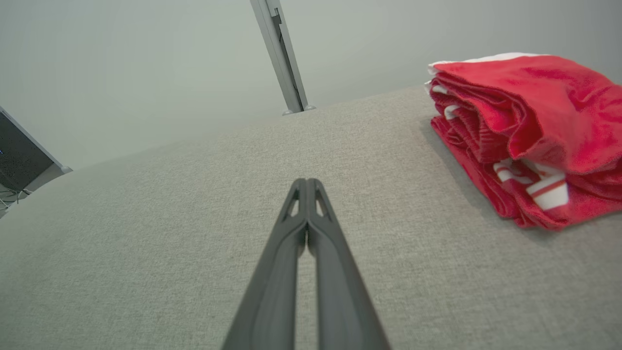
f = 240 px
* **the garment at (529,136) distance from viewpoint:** 13.5 cm.
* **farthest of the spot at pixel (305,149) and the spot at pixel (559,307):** The spot at pixel (305,149).
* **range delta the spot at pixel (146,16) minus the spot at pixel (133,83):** -11.6 cm.
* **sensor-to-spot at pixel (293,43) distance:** 61.1 cm.
